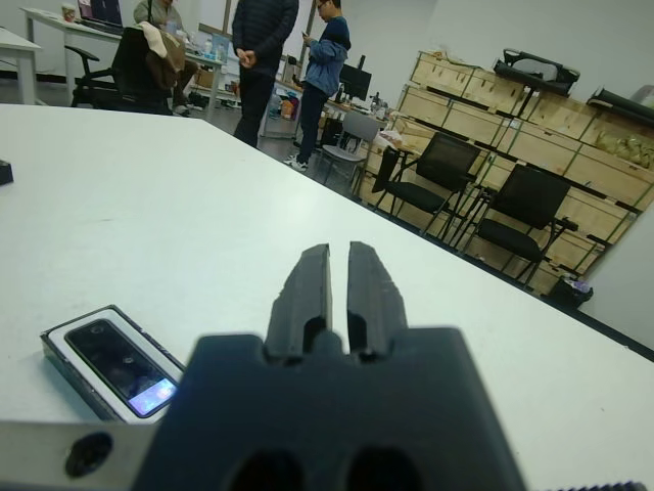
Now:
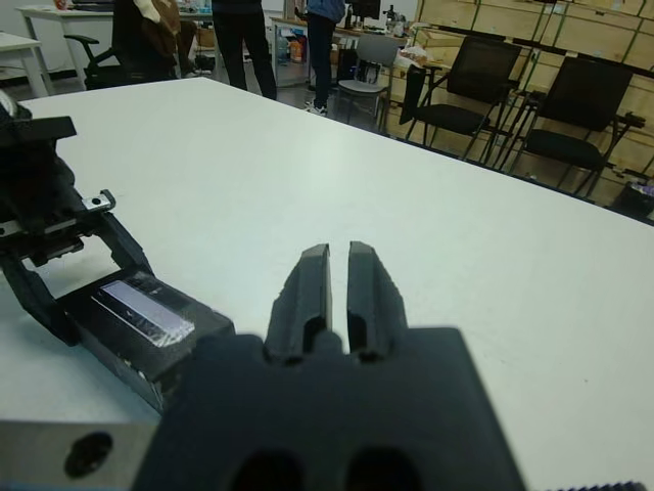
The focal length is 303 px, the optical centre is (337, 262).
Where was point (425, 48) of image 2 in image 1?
[401, 134]
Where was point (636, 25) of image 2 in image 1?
[576, 147]
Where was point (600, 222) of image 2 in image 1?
[534, 311]
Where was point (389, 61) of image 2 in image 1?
[370, 138]
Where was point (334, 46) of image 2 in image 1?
[322, 113]
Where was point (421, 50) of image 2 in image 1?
[398, 135]
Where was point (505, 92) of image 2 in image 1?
[464, 183]
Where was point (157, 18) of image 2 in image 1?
[163, 54]
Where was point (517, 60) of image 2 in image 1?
[476, 159]
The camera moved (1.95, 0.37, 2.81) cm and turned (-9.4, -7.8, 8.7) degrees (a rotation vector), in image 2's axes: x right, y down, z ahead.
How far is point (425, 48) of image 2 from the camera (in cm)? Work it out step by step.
Same point in image 1: (401, 134)
Lens distortion: small
Without the rotation = (401, 134) rotated by (9.4, 7.8, -8.7) degrees = (427, 51)
Parallax in y = 51 - 48 = 3 px, too small to triangulate
Depth by eye ≈ 254.4 cm
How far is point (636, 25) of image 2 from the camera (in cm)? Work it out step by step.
Same point in image 1: (576, 147)
Lens distortion: too large to triangulate
Depth by eye ≈ 162.6 cm
